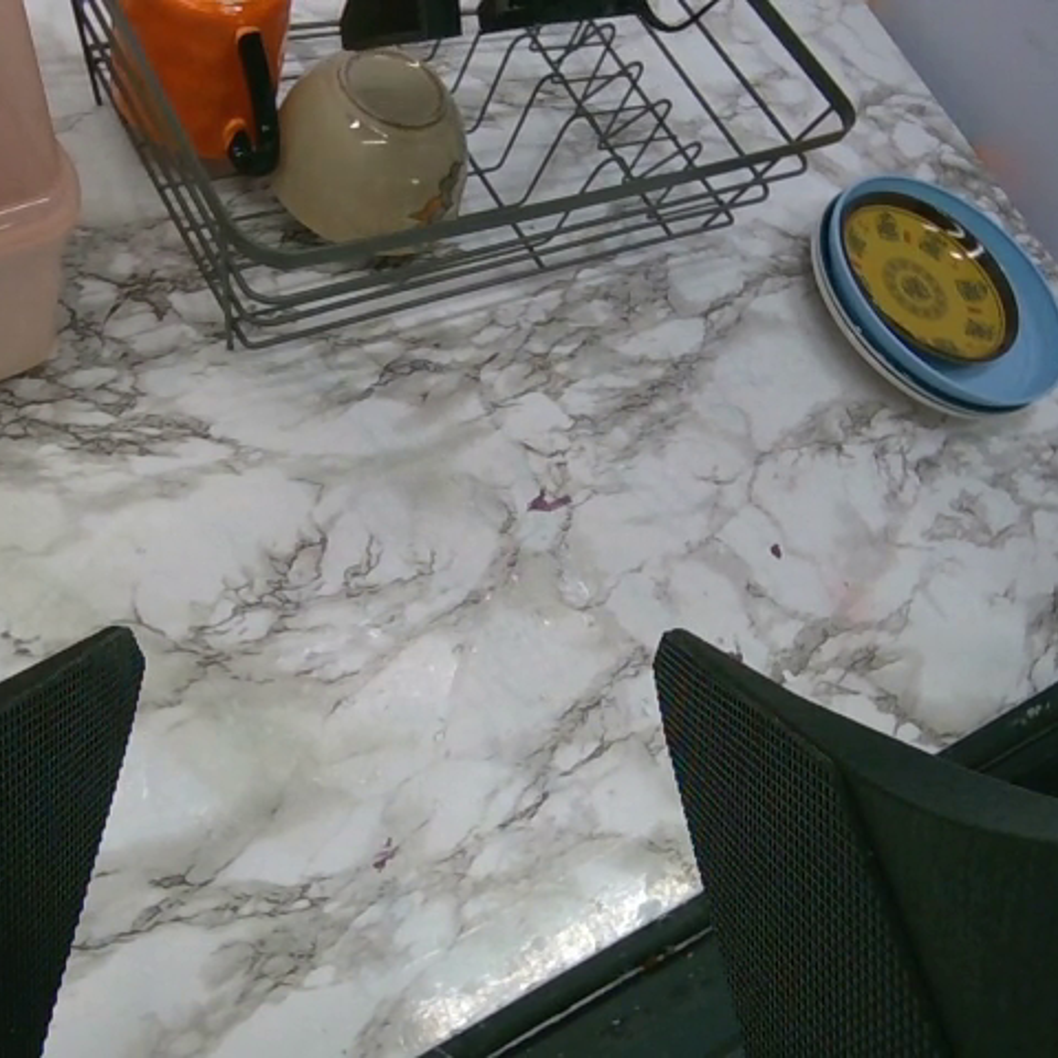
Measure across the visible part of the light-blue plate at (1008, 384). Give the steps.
Physical size ≈ 19.6 cm
Edges: (845, 193), (1046, 394)
Size in the image = √((1046 - 845)² + (394 - 193)²) = 284 px
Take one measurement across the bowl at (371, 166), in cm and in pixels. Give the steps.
Physical size ≈ 9.7 cm
Edges: (281, 156), (464, 130)
Size in the image = √((464 - 281)² + (156 - 130)²) = 185 px
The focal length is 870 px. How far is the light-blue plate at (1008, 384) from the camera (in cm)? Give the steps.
Distance = focal length × physical size / size in the image = 870 × 19.6 / 284 = 60.0 cm
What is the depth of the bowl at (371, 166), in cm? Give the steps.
Distance = focal length × physical size / size in the image = 870 × 9.7 / 185 = 45.6 cm
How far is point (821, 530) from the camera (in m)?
0.52
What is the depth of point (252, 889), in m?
0.35
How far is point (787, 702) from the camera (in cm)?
10.9
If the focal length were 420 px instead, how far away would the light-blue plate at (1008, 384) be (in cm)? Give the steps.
Distance = focal length × physical size / size in the image = 420 × 19.6 / 284 = 29.0 cm
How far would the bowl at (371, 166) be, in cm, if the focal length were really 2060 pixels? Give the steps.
Distance = focal length × physical size / size in the image = 2060 × 9.7 / 185 = 108.0 cm
